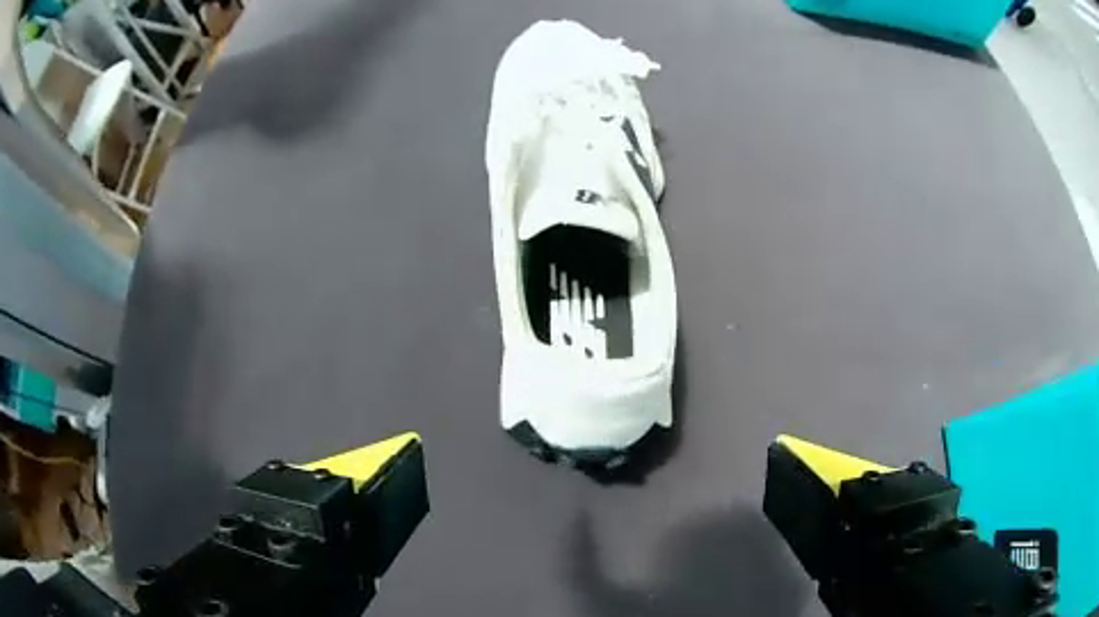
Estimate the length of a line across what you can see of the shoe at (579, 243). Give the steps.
Actual span ≈ 7.7 cm
Edges: (494, 249), (665, 239)
Span in the image = √((665 - 494)² + (249 - 239)²) = 171 px
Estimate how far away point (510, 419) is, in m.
0.243
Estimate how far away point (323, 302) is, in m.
0.280
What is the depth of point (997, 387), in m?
0.267
